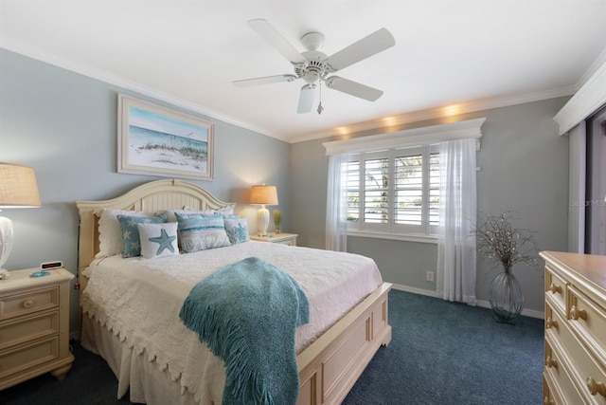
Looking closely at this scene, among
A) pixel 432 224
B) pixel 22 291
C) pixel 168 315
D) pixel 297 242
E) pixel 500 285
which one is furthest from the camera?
pixel 297 242

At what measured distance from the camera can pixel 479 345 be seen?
221 cm

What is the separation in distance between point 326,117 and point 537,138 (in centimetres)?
249

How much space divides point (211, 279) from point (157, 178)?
202 centimetres

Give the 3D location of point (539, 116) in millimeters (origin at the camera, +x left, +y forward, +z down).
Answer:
(-2634, 2752, -961)

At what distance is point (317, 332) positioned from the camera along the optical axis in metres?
1.39

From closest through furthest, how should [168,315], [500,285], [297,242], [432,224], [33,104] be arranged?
[168,315] → [33,104] → [500,285] → [432,224] → [297,242]

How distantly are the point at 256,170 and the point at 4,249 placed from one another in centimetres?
283

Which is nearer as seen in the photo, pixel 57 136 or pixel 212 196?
pixel 57 136

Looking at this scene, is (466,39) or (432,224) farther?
(432,224)

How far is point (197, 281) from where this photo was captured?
1463 mm

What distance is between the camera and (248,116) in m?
3.57

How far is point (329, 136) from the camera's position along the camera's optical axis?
4344mm

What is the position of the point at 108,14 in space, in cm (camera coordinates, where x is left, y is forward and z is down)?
(131, 166, -126)

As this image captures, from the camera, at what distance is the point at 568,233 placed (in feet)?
8.52

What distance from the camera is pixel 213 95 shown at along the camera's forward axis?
290 cm

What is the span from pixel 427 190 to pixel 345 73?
199 centimetres

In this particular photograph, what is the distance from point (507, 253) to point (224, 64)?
343cm

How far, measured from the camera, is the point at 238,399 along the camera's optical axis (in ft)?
3.07

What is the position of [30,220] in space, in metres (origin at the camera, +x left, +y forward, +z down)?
(2.24, 2.03, 0.15)

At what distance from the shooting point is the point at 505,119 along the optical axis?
9.60 feet

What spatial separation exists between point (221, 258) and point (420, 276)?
9.12 feet
